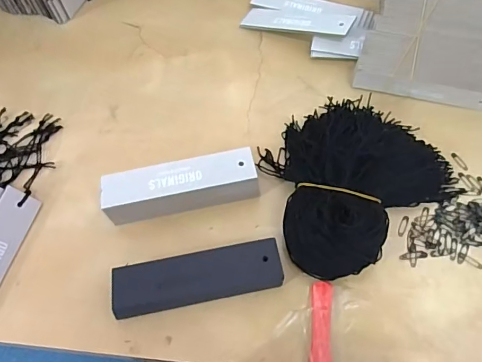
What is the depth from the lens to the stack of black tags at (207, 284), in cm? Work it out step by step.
Edges: (111, 295), (280, 260)
True size across the line of sight ~ 13.2 cm
Size in the image = sqrt((280 - 111)**2 + (295 - 260)**2) = 173 px
Focal length ~ 420 px
Depth = focal length * true size / size in the image = 420 * 13.2 / 173 = 32.0 cm
